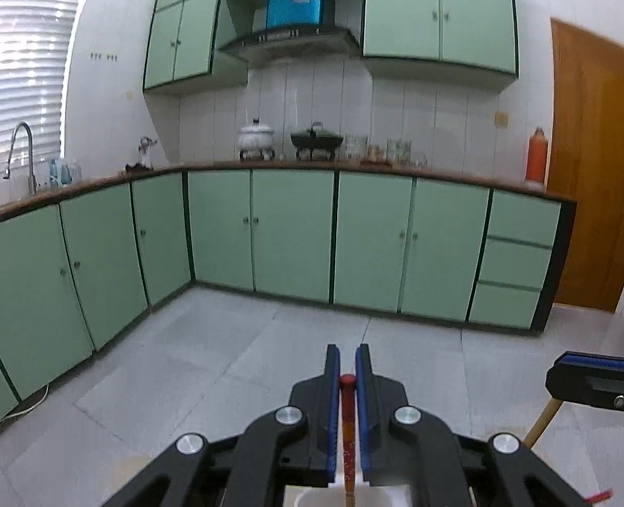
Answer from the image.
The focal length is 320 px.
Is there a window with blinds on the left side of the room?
Yes, there is.
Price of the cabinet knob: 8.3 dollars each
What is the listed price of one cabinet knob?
8.3 dollars
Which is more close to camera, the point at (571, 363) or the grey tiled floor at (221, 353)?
the point at (571, 363)
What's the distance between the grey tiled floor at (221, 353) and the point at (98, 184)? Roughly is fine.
about 97 cm
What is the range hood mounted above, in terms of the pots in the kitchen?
The range hood is above the two pots at the back of the counter.
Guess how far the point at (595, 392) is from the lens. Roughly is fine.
about 8 cm
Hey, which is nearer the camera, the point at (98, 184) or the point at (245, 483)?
the point at (245, 483)
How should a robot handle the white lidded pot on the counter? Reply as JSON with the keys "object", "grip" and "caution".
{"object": "white lidded pot", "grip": "hold the body of the pot firmly from both sides and keep it level", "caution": "do not lift it by the lid, which may come off, and check whether it is hot first"}
